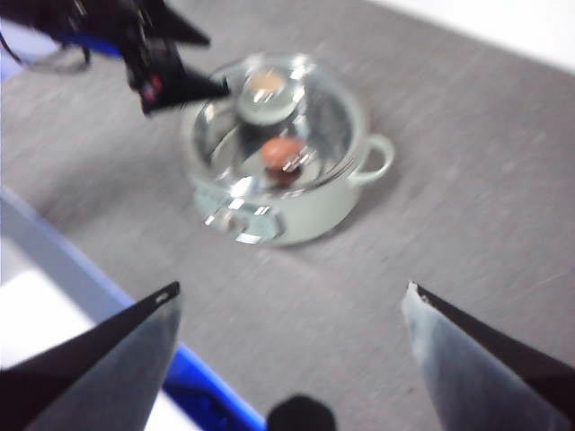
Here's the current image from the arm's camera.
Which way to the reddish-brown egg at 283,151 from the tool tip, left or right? left
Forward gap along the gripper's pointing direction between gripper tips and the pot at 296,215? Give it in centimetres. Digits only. 32.8
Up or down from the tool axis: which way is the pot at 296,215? down
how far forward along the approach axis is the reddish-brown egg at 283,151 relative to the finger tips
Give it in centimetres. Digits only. 41.9
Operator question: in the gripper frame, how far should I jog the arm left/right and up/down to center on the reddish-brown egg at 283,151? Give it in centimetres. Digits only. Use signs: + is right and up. -1.4, -4.5
